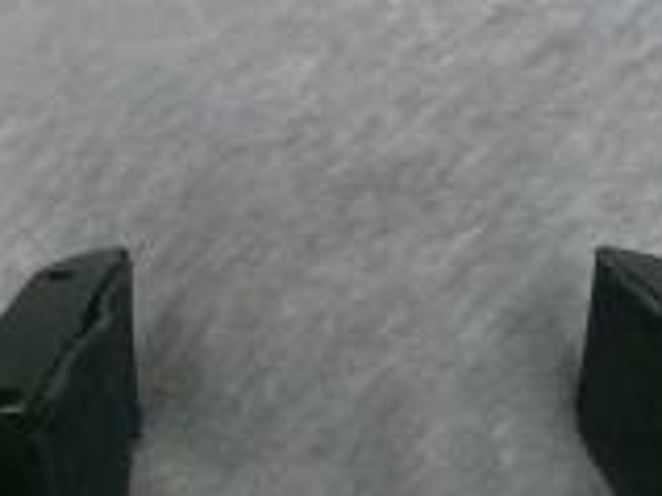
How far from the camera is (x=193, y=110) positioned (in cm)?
11.1

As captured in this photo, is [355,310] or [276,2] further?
[276,2]

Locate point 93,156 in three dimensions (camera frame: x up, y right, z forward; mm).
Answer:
(11, -29, 107)

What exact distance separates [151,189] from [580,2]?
0.205 ft

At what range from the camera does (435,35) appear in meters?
0.118

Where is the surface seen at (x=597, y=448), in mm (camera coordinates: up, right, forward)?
(-20, 26, 91)

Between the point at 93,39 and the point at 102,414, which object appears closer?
the point at 102,414

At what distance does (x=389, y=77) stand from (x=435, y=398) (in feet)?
0.137

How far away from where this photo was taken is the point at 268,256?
10.1cm

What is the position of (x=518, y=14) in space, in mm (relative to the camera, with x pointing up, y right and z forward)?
(31, 24, 121)

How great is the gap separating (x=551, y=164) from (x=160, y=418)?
0.054 meters

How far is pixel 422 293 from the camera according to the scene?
0.100 m

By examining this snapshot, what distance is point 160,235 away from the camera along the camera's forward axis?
0.102 meters

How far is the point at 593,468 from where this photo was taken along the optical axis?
93 millimetres

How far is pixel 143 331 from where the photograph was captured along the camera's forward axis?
0.320ft

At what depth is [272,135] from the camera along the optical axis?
0.108 m

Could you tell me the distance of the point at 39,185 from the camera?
0.105m

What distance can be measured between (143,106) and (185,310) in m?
0.028

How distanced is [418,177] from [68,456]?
0.053m

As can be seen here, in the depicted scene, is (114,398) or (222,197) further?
(222,197)

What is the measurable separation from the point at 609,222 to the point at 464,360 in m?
0.025
